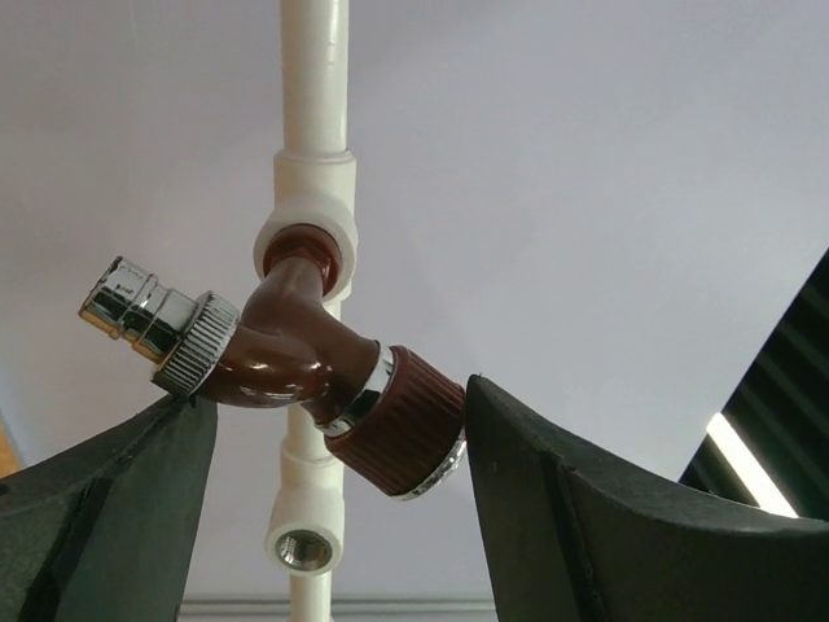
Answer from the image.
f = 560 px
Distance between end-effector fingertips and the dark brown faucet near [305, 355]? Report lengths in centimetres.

1.9 cm

